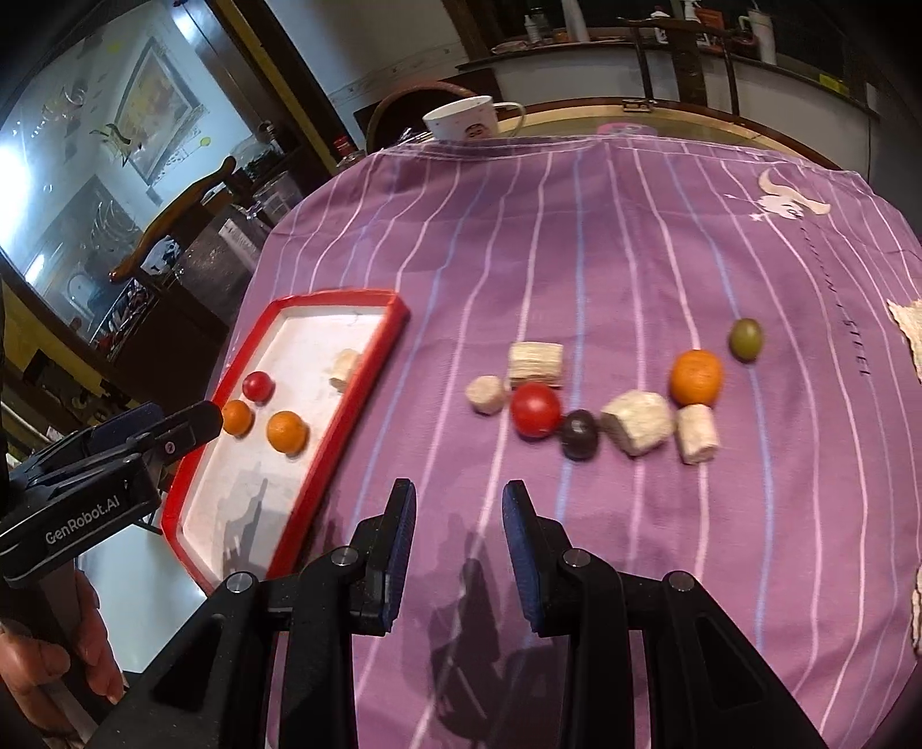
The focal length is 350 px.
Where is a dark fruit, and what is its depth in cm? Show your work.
Position in the image: (579, 434)
Opposite edges: (579, 409), (579, 461)
Apparent size = 461 - 409 = 52 px
Physical size ≈ 2.9 cm
Depth = focal length × physical size / apparent size = 350 × 2.9 / 52 = 19.5 cm
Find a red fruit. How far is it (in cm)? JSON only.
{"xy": [535, 409], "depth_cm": 19.3}
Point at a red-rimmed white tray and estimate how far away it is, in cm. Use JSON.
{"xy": [369, 369], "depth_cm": 26.1}
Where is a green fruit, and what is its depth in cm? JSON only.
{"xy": [747, 339], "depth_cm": 16.7}
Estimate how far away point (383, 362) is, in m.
0.289
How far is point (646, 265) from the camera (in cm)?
23.8
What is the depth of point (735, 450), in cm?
15.5
